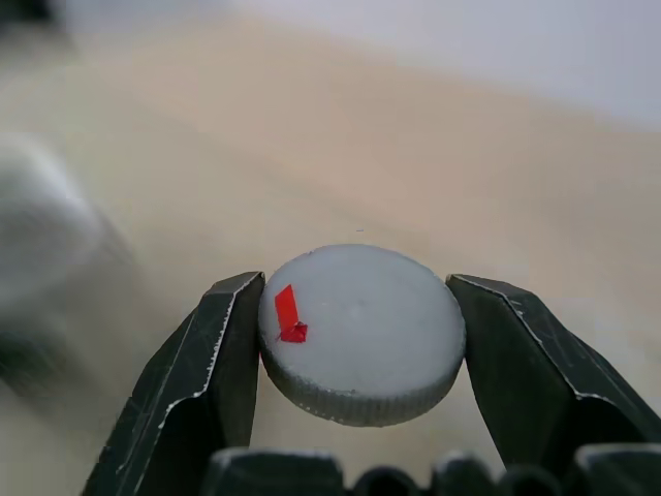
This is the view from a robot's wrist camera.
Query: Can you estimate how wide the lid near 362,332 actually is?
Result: 4.3 cm
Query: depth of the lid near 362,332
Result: 8.2 cm
